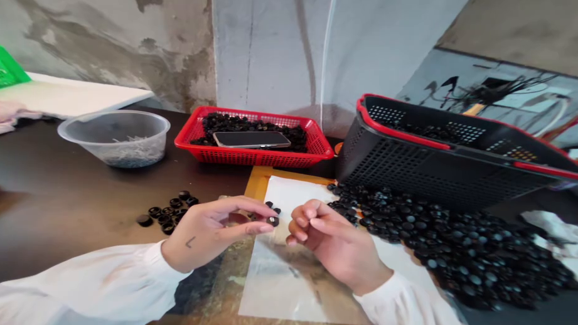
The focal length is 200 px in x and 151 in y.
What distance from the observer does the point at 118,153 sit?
1.077 feet

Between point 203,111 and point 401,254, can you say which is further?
point 203,111

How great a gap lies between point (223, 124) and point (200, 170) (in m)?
0.163

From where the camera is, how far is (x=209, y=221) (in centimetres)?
19.3

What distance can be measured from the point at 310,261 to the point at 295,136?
1.258 ft

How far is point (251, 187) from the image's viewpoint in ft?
1.232

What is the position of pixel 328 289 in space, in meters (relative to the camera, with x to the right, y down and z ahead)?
(0.050, 0.214, 0.235)

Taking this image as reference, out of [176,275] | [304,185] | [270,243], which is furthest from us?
[304,185]

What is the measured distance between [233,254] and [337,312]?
0.506 ft

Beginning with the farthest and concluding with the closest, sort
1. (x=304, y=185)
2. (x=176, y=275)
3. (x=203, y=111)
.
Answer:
(x=203, y=111)
(x=304, y=185)
(x=176, y=275)

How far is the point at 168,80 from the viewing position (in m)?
0.641

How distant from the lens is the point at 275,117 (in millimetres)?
552

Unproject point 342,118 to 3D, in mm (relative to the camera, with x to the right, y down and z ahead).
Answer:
(156, -171, 599)

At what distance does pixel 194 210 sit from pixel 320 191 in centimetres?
26.0

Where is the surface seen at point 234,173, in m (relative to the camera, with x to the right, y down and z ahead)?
(-0.121, 0.033, 0.433)

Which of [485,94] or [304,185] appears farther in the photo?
[485,94]

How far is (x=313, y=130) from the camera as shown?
1.709ft

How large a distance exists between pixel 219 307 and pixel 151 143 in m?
0.367

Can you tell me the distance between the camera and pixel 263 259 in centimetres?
25.5

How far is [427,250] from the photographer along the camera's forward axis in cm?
30.6

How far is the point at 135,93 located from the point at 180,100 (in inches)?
4.93

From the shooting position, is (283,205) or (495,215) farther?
(495,215)

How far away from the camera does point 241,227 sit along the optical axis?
0.196m
